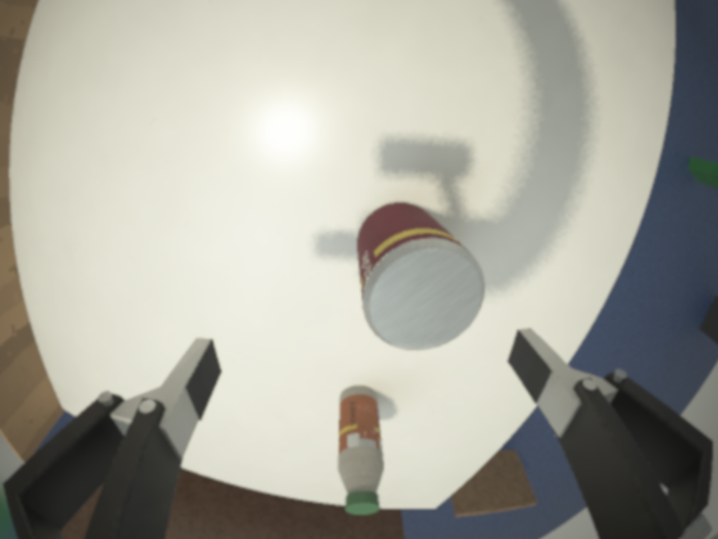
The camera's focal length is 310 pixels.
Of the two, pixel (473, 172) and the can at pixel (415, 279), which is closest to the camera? can at pixel (415, 279)
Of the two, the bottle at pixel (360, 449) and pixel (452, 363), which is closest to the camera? bottle at pixel (360, 449)
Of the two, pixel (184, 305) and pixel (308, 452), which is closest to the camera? pixel (184, 305)
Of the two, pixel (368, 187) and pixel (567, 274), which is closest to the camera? pixel (368, 187)
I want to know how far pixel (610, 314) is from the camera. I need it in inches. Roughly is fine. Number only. 47
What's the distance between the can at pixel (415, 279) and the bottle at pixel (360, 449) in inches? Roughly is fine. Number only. 7
